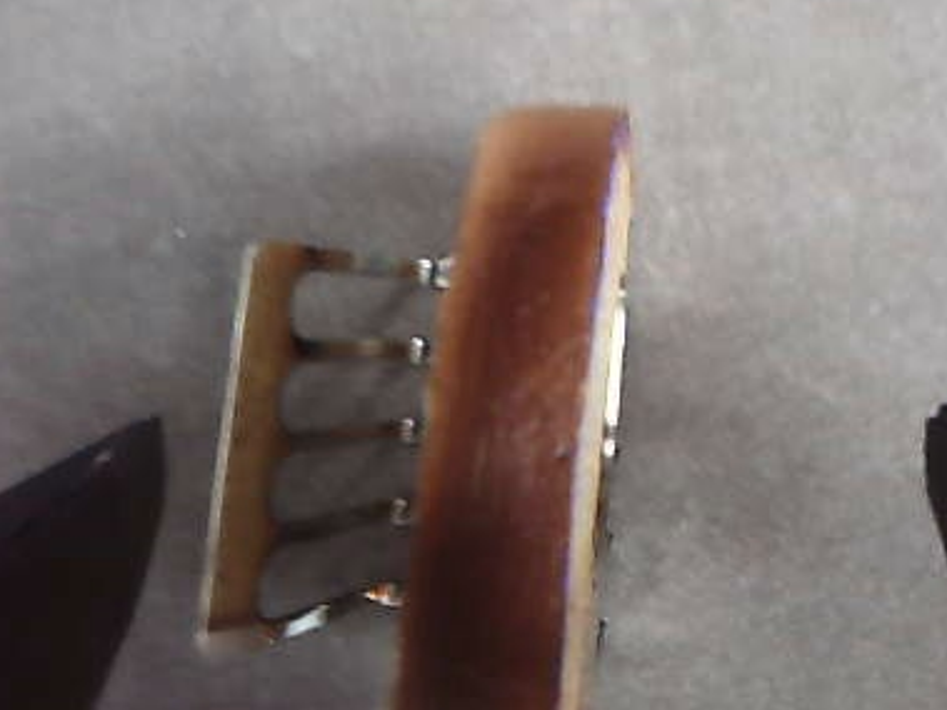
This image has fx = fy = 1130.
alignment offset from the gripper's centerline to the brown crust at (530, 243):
0.2 cm to the left, 2.3 cm up
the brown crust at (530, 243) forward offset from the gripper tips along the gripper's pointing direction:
0.8 cm
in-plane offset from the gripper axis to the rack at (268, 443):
5.6 cm to the left, 5.1 cm down
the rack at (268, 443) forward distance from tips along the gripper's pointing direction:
8.3 cm
